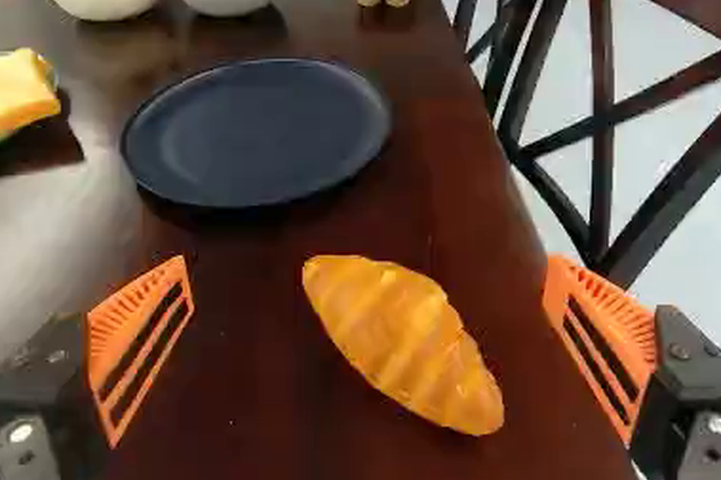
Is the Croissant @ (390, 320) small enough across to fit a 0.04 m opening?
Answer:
No
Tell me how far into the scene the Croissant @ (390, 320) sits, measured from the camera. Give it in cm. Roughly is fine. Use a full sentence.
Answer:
From the lens, the Croissant @ (390, 320) is about 24 cm away.
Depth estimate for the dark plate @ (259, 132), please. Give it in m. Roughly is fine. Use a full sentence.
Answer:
The distance from the camera to the dark plate @ (259, 132) is 0.44 m.
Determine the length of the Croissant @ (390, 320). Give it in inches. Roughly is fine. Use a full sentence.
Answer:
The object referred to as the Croissant @ (390, 320) is roughly 4 in long.
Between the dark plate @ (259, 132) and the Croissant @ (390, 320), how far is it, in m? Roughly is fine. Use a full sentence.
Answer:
Measured in 3D, the distance from the Croissant @ (390, 320) to the dark plate @ (259, 132) is 0.26 m.
